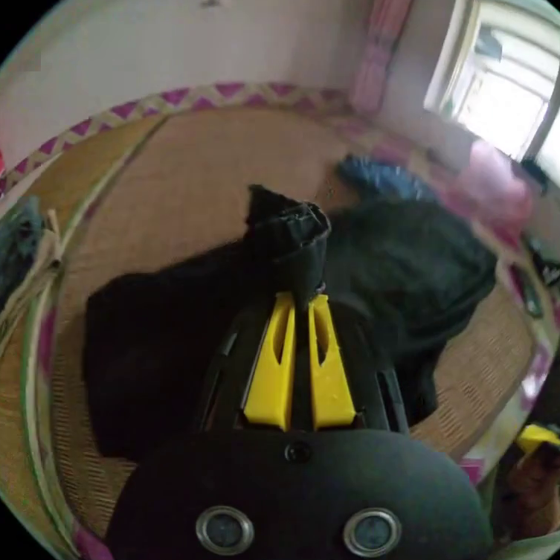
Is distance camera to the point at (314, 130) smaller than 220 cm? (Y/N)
Y
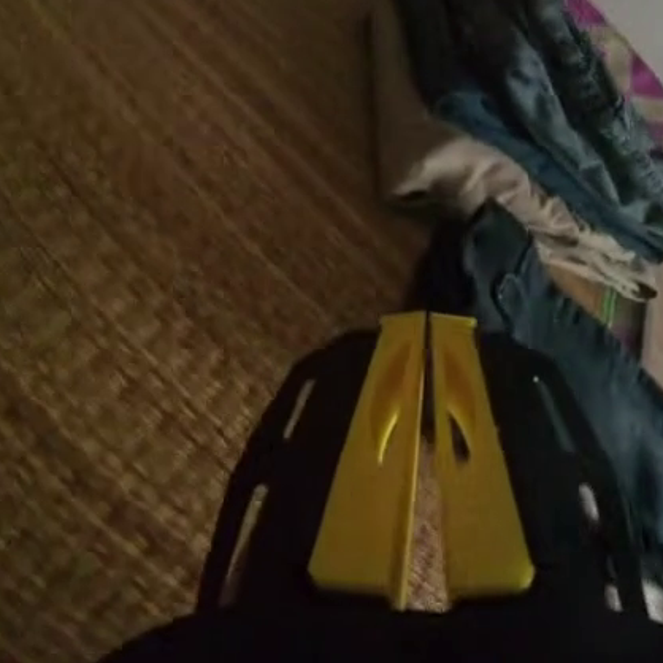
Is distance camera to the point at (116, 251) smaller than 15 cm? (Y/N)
N
